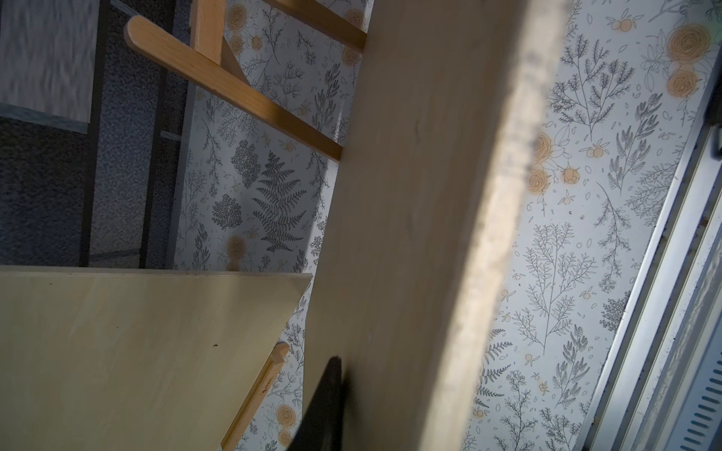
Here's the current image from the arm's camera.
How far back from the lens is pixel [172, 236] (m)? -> Depth: 0.49 meters.
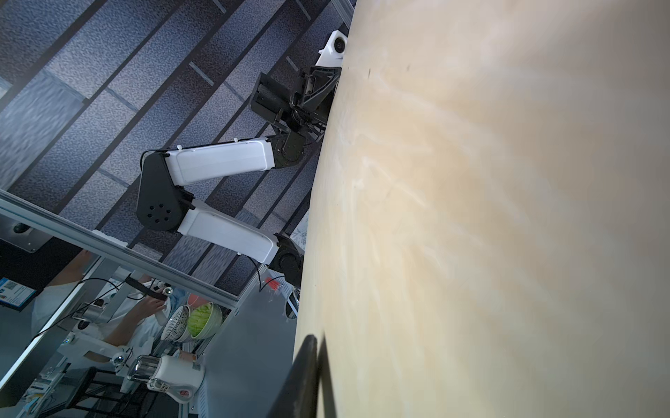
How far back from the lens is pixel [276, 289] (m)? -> Depth: 0.70 meters.
